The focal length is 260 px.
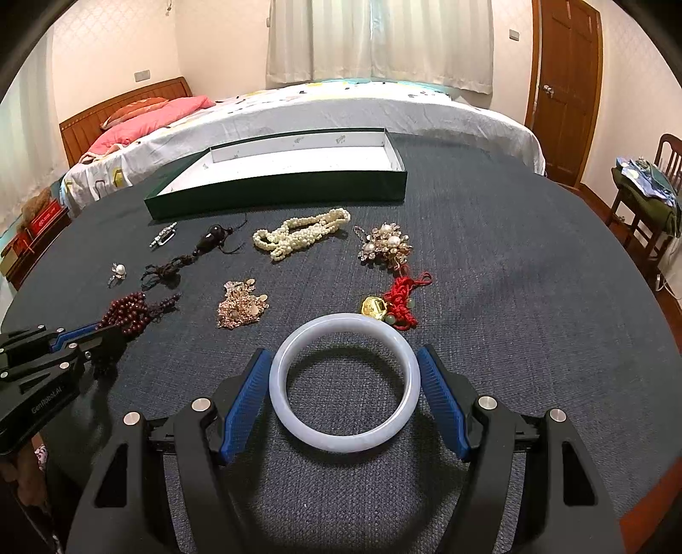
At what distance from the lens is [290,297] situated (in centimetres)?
17.6

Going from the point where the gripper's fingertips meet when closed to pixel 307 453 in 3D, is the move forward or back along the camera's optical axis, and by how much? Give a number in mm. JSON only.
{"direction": "back", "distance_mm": 24}

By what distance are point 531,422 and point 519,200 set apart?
0.32 meters

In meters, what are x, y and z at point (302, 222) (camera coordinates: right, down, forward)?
(-0.038, -0.058, 0.231)

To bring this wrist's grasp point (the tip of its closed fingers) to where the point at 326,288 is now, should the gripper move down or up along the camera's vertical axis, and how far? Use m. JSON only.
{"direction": "up", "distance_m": 0.035}

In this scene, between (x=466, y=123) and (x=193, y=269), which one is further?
(x=466, y=123)

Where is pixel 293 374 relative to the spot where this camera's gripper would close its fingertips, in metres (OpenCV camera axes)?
(-0.030, 0.012, 0.007)

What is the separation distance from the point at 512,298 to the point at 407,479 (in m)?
0.14

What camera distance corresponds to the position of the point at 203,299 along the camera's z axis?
7.00 inches

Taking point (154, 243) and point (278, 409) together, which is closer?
point (278, 409)

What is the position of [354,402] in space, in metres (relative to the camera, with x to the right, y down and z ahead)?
(0.005, 0.059, 0.124)

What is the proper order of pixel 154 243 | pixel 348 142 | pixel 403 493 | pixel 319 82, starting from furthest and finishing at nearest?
pixel 319 82 > pixel 348 142 > pixel 154 243 > pixel 403 493

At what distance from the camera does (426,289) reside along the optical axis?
0.576 feet

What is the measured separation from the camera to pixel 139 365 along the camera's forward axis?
136 mm

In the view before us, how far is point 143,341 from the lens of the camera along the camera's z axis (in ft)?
0.49

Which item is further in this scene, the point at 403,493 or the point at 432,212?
the point at 432,212

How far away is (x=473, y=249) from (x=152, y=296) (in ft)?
0.92

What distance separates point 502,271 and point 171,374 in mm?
253

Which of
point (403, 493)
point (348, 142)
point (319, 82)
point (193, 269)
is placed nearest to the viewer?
point (403, 493)

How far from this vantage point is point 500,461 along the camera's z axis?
45mm

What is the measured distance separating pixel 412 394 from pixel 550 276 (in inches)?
6.99

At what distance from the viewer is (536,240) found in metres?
0.21

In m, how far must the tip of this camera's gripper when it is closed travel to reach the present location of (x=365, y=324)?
0.02

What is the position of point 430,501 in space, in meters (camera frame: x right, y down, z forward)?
(0.039, 0.098, 0.084)

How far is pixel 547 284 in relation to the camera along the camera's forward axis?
0.17 meters

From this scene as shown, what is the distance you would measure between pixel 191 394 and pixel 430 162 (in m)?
0.42

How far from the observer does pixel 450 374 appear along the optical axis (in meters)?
0.09
